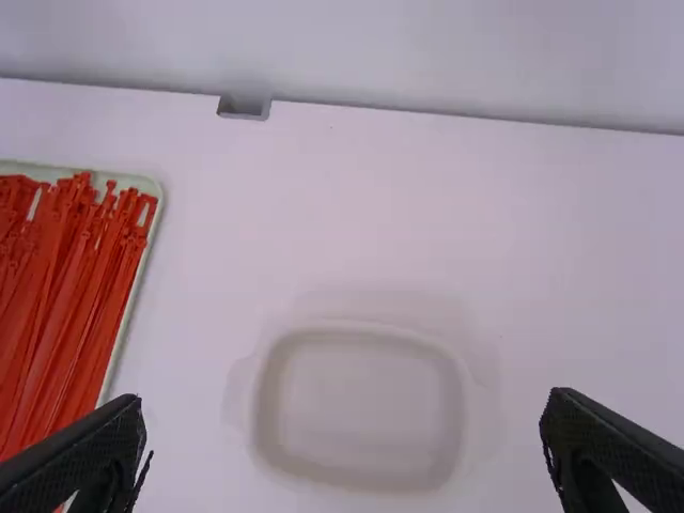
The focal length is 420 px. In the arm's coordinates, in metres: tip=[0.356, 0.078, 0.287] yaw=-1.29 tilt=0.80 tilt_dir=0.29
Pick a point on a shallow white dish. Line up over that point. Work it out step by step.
Shallow white dish: pixel (363, 412)
Spot straight below the gripper: (355, 413)
Gap right in the image ≈ 0.009 m
Gap up in the image ≈ 0.002 m
Image right, in the arm's axes = (cos(yaw), sin(yaw)) = (cos(-1.29), sin(-1.29)) = (0.277, -0.961)
Image up, in the arm's axes = (-sin(yaw), cos(yaw)) = (0.961, 0.277)
Move = gap right × image right + gap up × image up = 0.009 × (0.277, -0.961) + 0.002 × (0.961, 0.277) = (0.004, -0.008) m
Target = tip + move = (0.356, 0.078) + (0.004, -0.008) = (0.360, 0.070) m
Distance to move = √(0.004² + (-0.008)²) = 0.009 m
Lined up before moving (within 0.02 m)? 0.009 < 0.02, so yes
